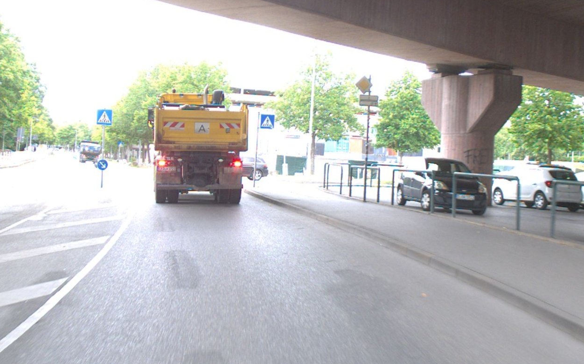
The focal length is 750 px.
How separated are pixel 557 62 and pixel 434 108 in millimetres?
4803

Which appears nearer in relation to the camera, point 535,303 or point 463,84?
point 535,303

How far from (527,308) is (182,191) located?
49.6 ft

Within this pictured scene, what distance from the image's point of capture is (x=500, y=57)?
26.3 m

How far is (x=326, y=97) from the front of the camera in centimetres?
6174

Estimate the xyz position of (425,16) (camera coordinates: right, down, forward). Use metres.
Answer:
(4.30, -5.10, 24.08)

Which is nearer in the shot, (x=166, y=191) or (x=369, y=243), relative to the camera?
(x=369, y=243)

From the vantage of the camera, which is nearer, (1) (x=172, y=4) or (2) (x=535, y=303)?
(2) (x=535, y=303)

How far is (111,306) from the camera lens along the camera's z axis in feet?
24.4

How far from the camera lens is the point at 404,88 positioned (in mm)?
64991

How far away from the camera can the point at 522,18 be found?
26.8 metres

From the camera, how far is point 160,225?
15599mm

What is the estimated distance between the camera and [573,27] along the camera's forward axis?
28278 mm

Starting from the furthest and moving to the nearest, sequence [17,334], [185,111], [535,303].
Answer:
[185,111] → [535,303] → [17,334]

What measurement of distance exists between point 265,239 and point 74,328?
22.5ft

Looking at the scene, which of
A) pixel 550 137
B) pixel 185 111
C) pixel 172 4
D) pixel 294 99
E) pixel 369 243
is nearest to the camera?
pixel 369 243

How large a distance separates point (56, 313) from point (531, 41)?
23551 millimetres

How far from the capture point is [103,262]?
34.1 ft

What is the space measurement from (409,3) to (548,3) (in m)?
5.62

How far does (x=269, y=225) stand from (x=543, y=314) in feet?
29.7

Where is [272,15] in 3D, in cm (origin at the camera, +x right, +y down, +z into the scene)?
(-59, -471, 2207)

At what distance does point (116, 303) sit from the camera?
7692 mm

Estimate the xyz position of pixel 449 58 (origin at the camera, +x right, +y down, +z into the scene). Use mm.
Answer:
(5643, -4206, 26723)
